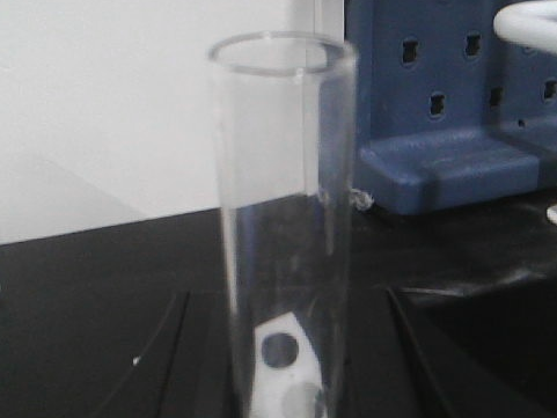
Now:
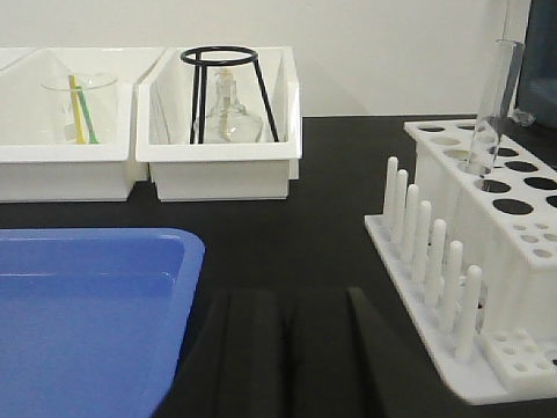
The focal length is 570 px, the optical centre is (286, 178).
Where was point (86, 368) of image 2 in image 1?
out of view
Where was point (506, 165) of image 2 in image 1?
out of view
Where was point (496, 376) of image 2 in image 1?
out of view
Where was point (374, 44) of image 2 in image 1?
[132, 117]
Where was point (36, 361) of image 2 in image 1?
out of view
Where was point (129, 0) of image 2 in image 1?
out of view
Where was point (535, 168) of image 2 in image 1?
out of view
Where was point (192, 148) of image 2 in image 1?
out of view
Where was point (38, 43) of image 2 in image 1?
out of view
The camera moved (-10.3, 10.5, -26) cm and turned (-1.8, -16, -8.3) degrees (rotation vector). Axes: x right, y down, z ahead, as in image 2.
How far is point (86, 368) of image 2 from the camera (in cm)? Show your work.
Match in image 1: out of view, so can't triangulate
Estimated depth ≈ 35.9 cm
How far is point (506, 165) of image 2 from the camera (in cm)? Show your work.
Match in image 1: out of view, so can't triangulate
Estimated depth ≈ 40.9 cm
